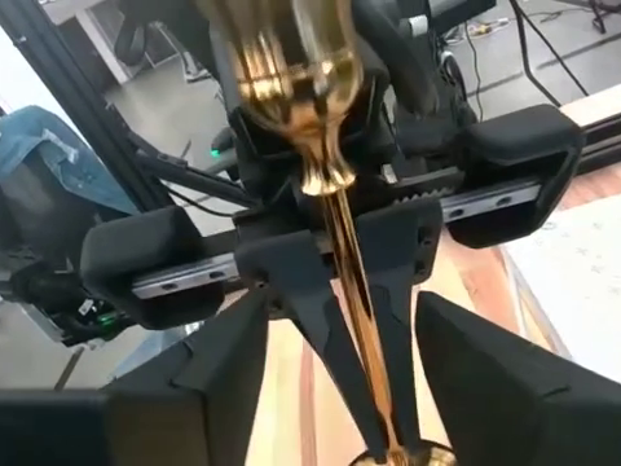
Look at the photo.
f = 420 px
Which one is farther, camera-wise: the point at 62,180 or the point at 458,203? The point at 62,180 is farther.
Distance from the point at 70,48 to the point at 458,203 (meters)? Close to 0.472m.
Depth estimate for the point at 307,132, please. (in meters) That's 0.099m.
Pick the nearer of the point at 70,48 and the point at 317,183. The point at 317,183 is closer to the camera.
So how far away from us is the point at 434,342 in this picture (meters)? Roughly 0.089m from the viewpoint.
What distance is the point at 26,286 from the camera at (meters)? The camera is 0.598m from the point at 26,286.
